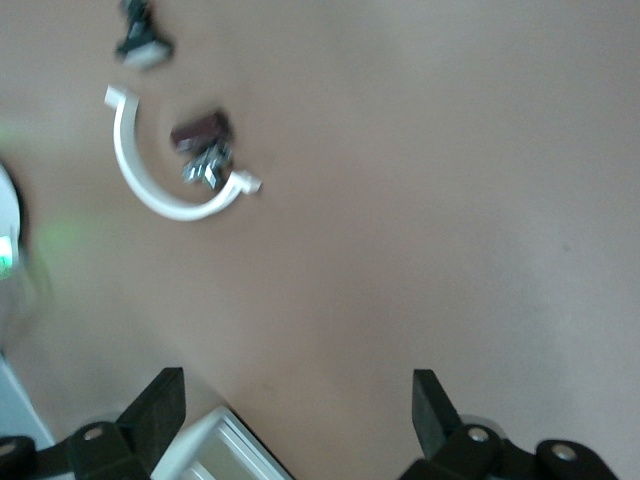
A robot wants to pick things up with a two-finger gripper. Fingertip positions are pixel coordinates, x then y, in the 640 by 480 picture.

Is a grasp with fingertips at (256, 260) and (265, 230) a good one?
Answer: No

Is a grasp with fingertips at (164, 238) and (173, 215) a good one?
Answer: No

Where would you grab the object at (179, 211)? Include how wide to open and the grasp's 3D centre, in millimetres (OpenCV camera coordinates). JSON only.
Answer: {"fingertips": [[158, 220], [175, 181]], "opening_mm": 59, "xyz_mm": [-186, -51, 459]}

